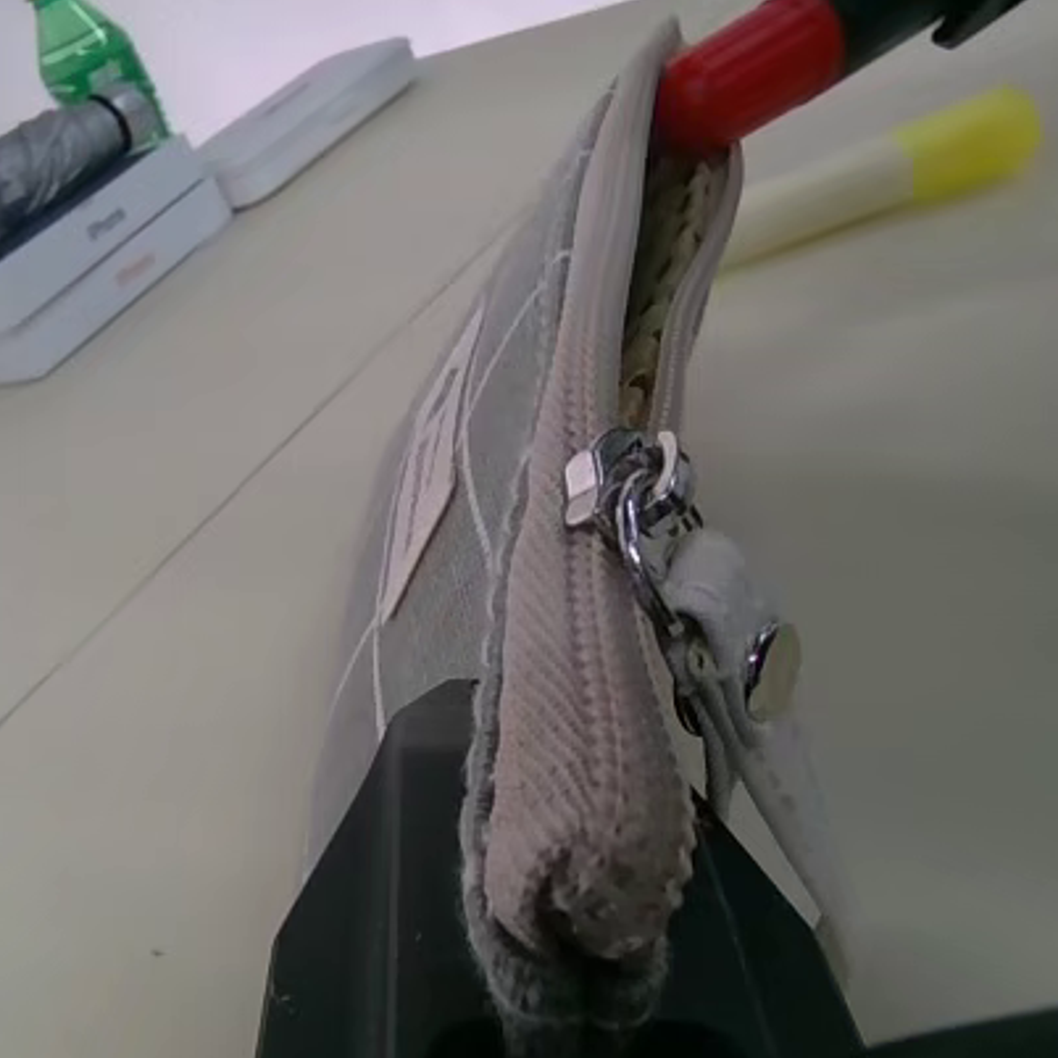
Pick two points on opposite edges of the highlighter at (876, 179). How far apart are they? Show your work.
True size ~ 2.1 cm
Endpoints: (863, 146), (890, 215)
Apparent size = sqrt((890 - 863)**2 + (215 - 146)**2) = 74 px
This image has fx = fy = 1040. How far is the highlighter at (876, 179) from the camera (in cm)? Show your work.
Distance from the camera = focal length * true size / apparent size = 1040 * 2.1 / 74 = 29.5 cm
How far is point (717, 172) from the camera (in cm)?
13.9
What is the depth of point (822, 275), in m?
0.276
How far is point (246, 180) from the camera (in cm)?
59.4
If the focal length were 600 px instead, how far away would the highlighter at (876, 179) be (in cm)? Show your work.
Distance from the camera = focal length * true size / apparent size = 600 * 2.1 / 74 = 17.0 cm
